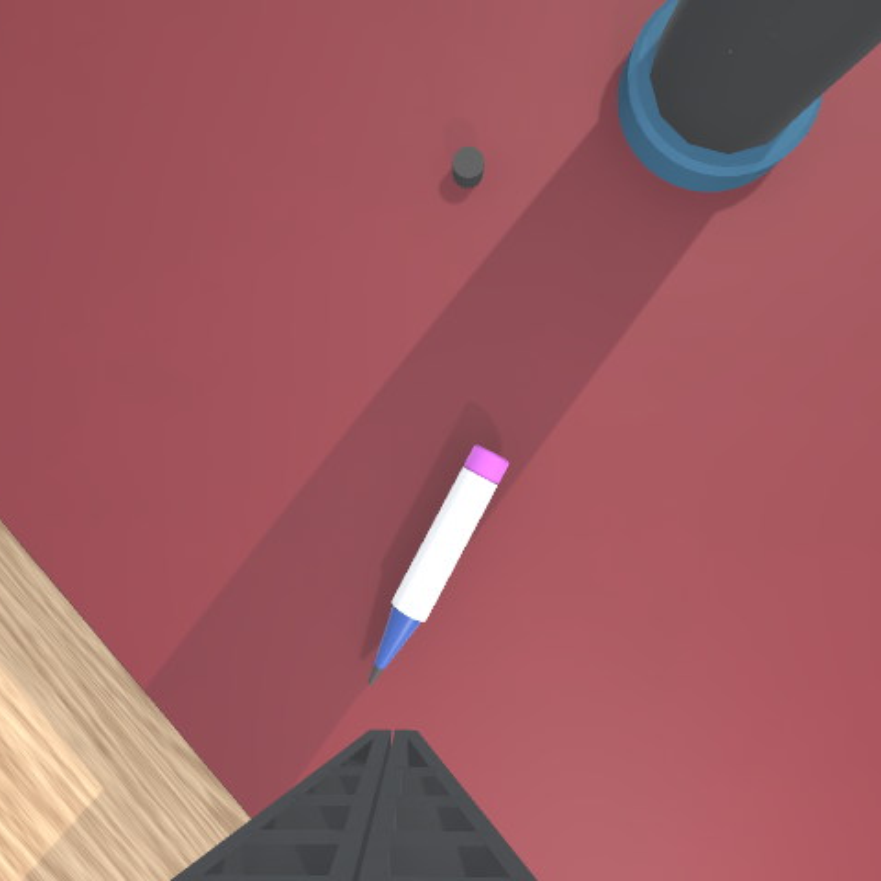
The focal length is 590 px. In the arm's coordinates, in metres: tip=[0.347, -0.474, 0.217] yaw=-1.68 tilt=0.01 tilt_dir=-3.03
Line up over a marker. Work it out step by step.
Marker: at (439, 551)
Spot straight below the gripper: (423, 572)
Gap right in the picture ≈ 0.008 m
Gap up in the picture ≈ 0.010 m
Picture right, in the arm's axes = (cos(yaw), sin(yaw)) = (cos(-1.68), sin(-1.68)) = (-0.109, -0.994)
Picture up, in the arm's axes = (-sin(yaw), cos(yaw)) = (0.994, -0.109)
Move = gap right × picture right + gap up × picture up = 0.008 × (-0.109, -0.994) + 0.010 × (0.994, -0.109) = (0.009, -0.009) m
New position = tip + move = (0.347, -0.474) + (0.009, -0.009) = (0.356, -0.483) m
Length of the move = √(0.009² + (-0.009)²) = 0.013 m
Lined up before moving (within 0.02 m)? 0.013 < 0.02, so yes
